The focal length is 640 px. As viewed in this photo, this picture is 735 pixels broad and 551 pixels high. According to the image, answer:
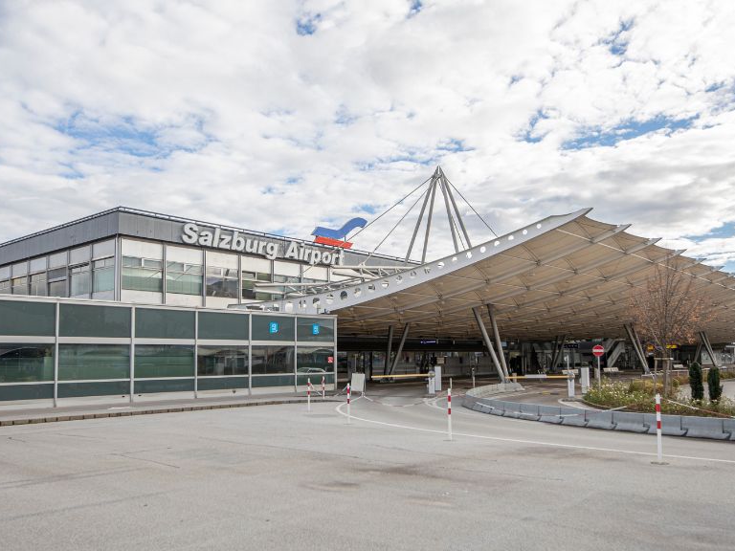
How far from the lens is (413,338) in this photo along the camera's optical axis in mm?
60270

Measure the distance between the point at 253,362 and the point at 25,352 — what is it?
33.4 feet

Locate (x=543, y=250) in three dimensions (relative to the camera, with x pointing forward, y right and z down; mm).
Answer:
(31910, 8821, -1273)

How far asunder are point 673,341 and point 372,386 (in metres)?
18.6

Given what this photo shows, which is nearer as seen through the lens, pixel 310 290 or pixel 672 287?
pixel 672 287

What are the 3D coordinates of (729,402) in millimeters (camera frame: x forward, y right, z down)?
(19836, 11346, 3973)

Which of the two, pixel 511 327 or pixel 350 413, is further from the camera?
pixel 511 327

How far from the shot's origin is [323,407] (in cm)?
2516

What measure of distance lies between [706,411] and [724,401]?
113 inches

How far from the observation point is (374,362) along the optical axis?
196 feet

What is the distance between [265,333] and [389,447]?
18.1m

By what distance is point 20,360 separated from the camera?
72.1 ft

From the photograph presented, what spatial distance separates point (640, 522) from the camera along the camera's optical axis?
22.8ft

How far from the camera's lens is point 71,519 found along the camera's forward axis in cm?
709

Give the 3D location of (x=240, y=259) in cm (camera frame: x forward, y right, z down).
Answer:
(4569, -908, -113)

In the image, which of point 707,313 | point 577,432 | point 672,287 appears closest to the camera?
point 577,432

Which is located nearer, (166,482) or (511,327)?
(166,482)

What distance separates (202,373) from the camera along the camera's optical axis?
27717 mm

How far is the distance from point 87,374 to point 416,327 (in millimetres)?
32685

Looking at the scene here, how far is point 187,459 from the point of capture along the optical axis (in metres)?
11.4

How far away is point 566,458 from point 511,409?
10.7 metres

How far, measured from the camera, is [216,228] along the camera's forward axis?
4355 centimetres

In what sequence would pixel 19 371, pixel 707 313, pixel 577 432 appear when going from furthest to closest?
pixel 707 313 → pixel 19 371 → pixel 577 432
